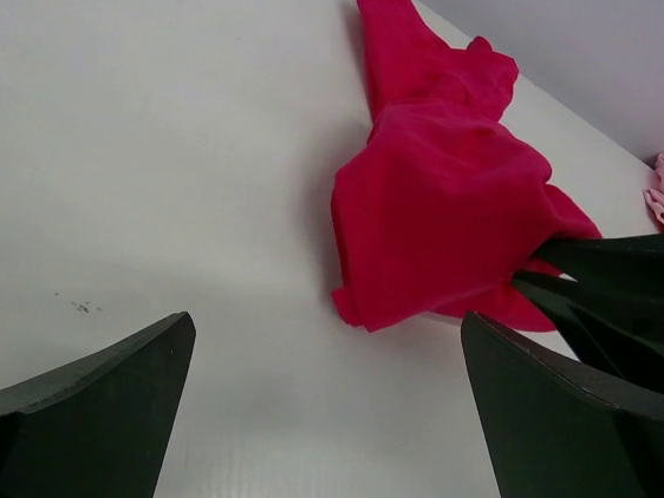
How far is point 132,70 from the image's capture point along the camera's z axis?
0.877 feet

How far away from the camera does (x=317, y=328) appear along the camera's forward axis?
0.258 metres

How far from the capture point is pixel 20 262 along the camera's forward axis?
7.53 inches

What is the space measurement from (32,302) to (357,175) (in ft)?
0.562

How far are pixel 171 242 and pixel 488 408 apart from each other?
170 millimetres

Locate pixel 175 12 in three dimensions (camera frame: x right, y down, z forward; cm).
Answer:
(-10.2, -15.4, 30.7)

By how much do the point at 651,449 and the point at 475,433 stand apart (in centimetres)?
24.7

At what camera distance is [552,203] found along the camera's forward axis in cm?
23.7

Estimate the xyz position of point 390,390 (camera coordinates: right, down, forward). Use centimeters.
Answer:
(3.4, 8.2, 26.6)

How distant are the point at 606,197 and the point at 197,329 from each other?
558mm

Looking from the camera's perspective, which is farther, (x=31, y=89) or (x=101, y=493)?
(x=31, y=89)

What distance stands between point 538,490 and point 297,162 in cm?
24.6

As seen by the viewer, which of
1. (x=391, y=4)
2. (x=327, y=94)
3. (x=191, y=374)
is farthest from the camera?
(x=391, y=4)

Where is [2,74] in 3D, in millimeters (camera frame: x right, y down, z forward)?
(-158, -84, 224)

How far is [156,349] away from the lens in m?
0.120

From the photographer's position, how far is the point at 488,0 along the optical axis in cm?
55.3

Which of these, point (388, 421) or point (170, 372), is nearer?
point (170, 372)

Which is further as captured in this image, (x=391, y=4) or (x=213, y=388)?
(x=391, y=4)

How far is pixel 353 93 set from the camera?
37.7 cm

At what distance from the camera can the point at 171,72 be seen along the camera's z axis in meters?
0.282

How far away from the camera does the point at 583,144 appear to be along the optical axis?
619 mm

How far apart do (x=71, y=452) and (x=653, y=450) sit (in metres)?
0.093

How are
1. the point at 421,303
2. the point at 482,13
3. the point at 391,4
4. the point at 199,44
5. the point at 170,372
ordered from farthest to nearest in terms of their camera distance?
the point at 482,13 > the point at 391,4 > the point at 199,44 > the point at 421,303 > the point at 170,372
